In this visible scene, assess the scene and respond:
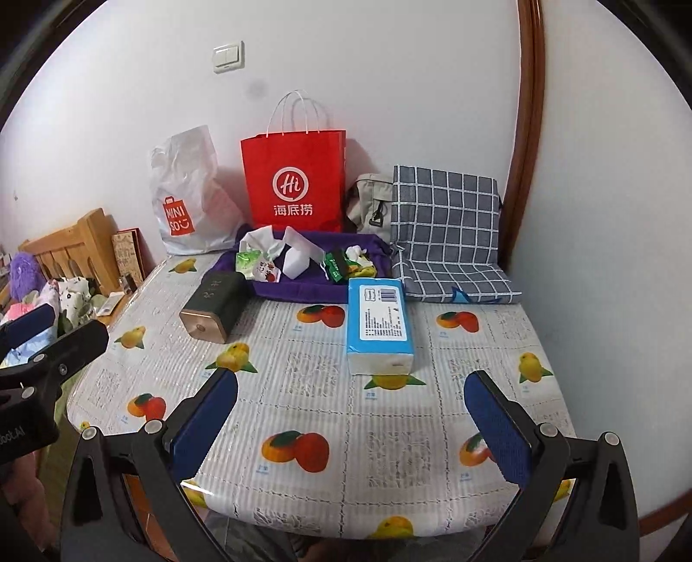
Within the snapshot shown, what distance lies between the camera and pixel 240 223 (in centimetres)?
63.1

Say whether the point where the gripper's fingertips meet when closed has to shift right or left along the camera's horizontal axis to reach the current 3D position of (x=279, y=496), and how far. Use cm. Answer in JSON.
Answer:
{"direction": "left", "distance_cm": 8.3}

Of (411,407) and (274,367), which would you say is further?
(274,367)

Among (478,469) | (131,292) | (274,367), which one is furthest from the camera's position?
(131,292)

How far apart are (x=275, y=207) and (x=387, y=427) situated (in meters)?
0.53

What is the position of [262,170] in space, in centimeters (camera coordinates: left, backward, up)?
(20.6, -54.2, 28.4)

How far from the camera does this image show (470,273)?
1.799 feet

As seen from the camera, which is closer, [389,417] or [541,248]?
[389,417]

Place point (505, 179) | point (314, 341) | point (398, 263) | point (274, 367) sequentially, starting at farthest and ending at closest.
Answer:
1. point (505, 179)
2. point (398, 263)
3. point (314, 341)
4. point (274, 367)

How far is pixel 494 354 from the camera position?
1.303 ft

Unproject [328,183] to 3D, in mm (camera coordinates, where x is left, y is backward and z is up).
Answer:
(54, -563, 249)

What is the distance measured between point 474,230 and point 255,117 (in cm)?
62.3

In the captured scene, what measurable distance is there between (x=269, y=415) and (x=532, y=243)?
28.91 inches

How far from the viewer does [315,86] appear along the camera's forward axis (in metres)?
0.51

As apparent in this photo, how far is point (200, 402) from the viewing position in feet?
0.25

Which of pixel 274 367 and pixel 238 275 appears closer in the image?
pixel 274 367

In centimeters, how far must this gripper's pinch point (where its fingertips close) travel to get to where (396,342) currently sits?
22.8

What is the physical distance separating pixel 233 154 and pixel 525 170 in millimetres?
816

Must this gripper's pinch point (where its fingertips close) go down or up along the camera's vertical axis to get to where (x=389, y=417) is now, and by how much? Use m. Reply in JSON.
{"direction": "down", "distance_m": 0.124}

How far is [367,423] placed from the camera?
312 mm

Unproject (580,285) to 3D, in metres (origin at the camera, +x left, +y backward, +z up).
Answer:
(-0.492, -0.418, 0.017)

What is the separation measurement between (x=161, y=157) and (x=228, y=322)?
413mm

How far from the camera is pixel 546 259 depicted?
21.36 inches

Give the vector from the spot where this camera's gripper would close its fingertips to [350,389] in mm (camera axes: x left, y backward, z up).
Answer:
(2, -223, -95)

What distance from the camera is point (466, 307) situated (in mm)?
486

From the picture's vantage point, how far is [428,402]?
0.33 meters

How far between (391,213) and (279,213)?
26.9 cm
